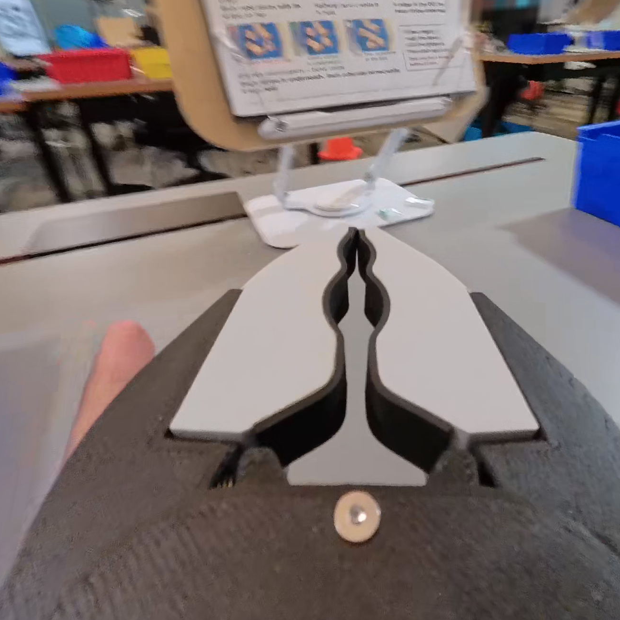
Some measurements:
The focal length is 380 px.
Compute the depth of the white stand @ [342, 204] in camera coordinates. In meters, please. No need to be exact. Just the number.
0.50

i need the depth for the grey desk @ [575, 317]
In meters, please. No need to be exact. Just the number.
0.30

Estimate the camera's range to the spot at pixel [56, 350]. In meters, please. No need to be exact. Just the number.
0.34

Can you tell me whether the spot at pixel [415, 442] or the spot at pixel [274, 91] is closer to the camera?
spot at pixel [415, 442]

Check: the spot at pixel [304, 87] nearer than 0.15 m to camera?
no

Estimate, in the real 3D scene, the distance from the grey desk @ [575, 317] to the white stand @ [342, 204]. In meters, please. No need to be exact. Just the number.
0.31

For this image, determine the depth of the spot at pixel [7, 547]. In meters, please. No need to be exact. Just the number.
0.23

